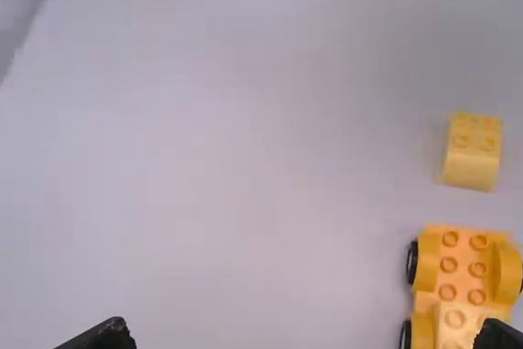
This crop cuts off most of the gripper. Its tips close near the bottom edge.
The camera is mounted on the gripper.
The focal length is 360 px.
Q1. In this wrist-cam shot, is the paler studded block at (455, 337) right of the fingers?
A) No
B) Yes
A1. B) Yes

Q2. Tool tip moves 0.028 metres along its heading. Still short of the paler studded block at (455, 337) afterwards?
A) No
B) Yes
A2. B) Yes

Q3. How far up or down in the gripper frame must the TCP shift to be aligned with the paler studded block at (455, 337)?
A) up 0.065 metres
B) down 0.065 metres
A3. B) down 0.065 metres

